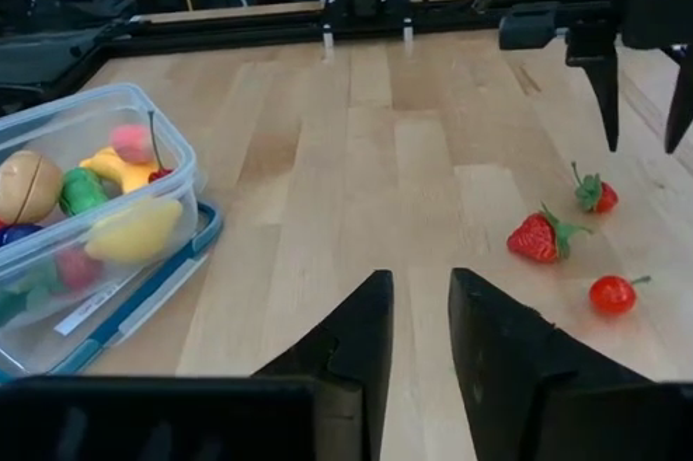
[request] how far is the hand from the tupperware at [13, 139] at the finger tips
a. 37.8 centimetres
b. 83.2 centimetres
c. 17.2 centimetres
[reply] a
